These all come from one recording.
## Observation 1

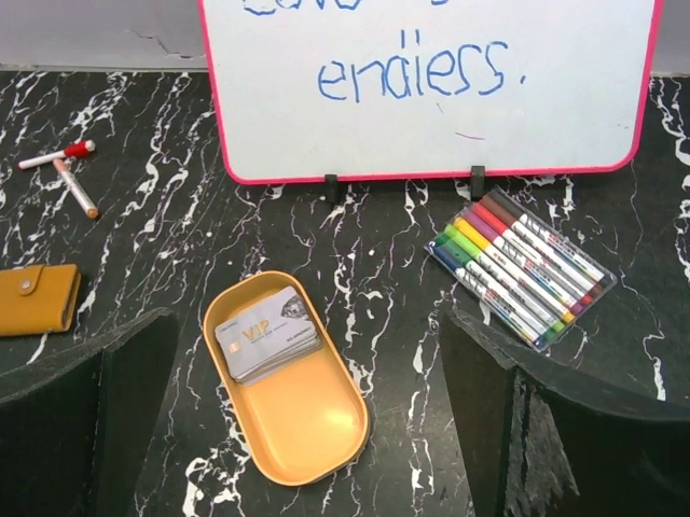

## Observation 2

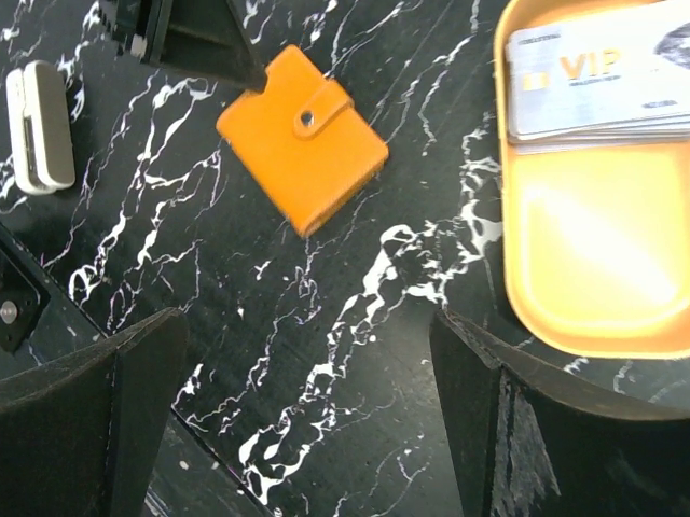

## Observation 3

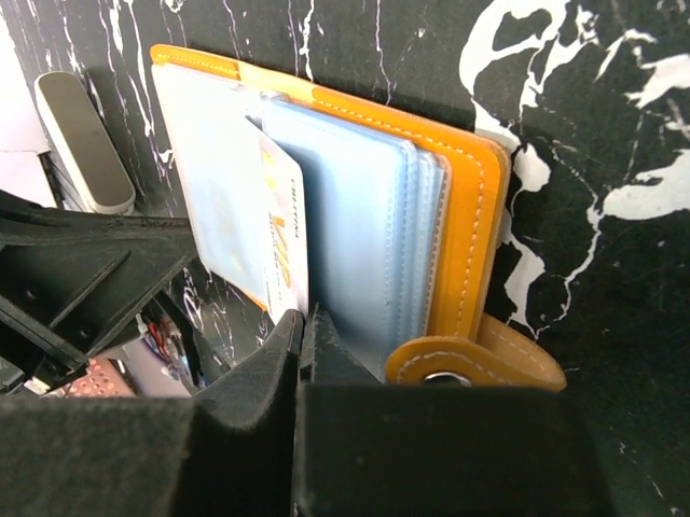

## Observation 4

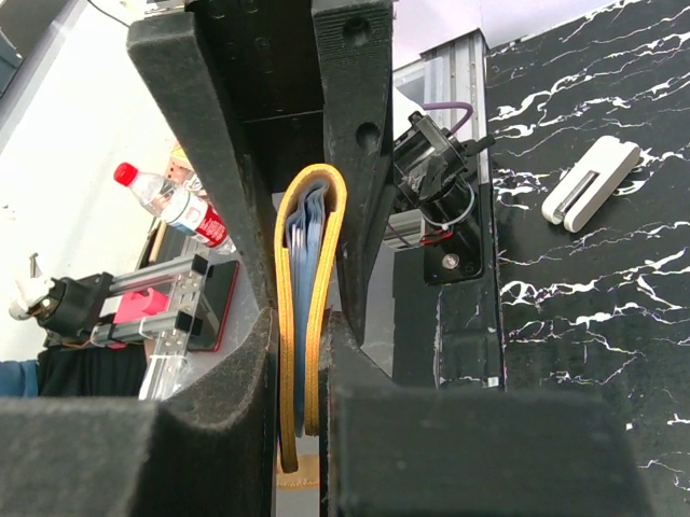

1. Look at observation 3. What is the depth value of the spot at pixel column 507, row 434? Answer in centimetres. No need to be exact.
3
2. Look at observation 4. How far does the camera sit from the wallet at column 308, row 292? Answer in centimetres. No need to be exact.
12
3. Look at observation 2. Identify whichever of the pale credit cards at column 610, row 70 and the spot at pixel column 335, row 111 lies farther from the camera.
spot at pixel column 335, row 111
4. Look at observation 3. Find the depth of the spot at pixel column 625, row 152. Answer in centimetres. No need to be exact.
8
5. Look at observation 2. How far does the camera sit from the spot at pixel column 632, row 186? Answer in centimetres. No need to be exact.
25
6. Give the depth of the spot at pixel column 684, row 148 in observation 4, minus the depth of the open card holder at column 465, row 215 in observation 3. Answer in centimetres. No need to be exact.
37
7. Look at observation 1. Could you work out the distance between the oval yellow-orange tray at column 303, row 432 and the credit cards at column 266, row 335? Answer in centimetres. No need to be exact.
9
